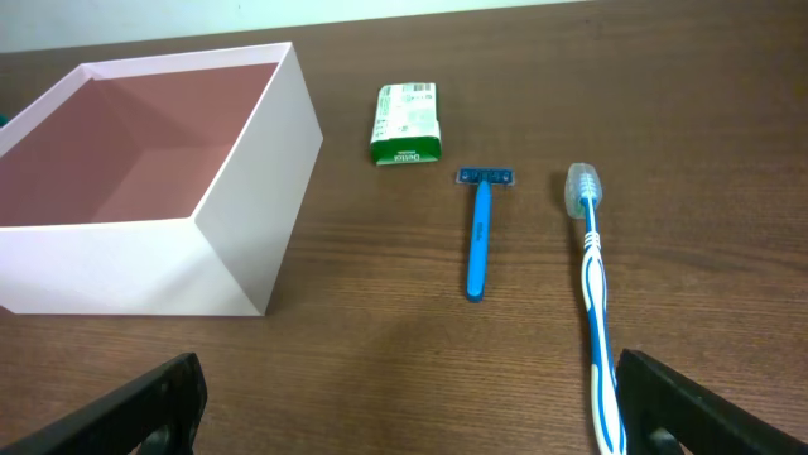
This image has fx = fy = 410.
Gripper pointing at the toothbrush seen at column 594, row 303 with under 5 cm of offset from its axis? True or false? False
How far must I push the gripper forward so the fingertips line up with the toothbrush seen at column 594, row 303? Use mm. Approximately 117 mm
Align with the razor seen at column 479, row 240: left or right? Right
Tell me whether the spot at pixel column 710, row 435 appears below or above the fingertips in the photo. Below
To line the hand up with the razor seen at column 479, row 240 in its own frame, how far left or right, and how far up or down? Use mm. Right: 49 mm; down: 47 mm
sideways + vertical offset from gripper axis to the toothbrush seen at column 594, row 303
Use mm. Right: 107 mm; down: 62 mm
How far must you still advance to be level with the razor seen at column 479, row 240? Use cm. Approximately 16.4 cm
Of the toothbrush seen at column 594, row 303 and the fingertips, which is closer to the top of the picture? The toothbrush seen at column 594, row 303
